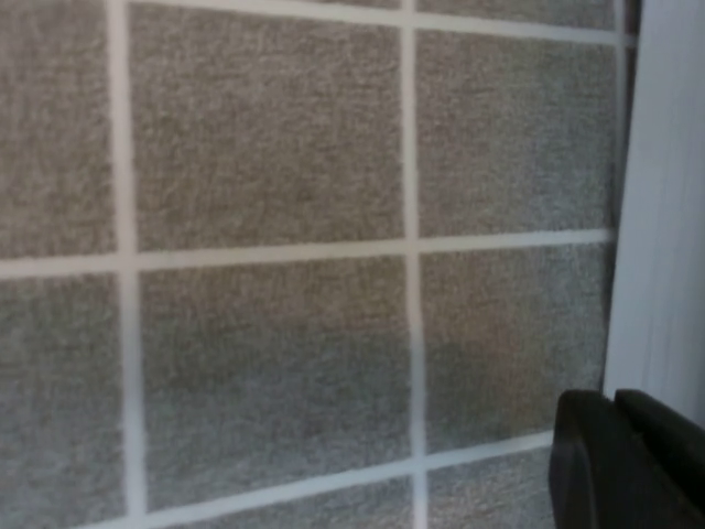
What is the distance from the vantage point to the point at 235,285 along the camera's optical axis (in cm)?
12.1

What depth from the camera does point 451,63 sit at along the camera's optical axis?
137 millimetres

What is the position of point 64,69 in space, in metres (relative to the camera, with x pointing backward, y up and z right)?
(-0.109, 0.032, -0.048)

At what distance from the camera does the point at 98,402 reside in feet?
0.371

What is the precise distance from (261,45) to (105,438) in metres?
0.075

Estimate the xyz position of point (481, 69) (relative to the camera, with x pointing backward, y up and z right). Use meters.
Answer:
(-0.140, 0.042, 0.027)

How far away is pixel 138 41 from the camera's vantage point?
0.114 meters

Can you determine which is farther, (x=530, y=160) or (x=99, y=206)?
(x=530, y=160)

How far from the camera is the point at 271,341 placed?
0.124 metres

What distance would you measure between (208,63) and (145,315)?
4.6cm

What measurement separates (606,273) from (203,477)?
99 millimetres

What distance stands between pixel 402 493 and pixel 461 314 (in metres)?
0.039

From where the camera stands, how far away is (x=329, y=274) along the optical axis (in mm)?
128

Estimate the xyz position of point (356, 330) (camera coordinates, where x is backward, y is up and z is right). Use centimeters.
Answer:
(-13.1, -1.3, 0.0)

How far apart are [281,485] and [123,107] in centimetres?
7.4

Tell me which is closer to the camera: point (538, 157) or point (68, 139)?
point (68, 139)

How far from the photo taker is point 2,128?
10.6 cm

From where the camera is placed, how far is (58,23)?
109 millimetres

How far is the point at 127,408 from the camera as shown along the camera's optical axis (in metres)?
0.115
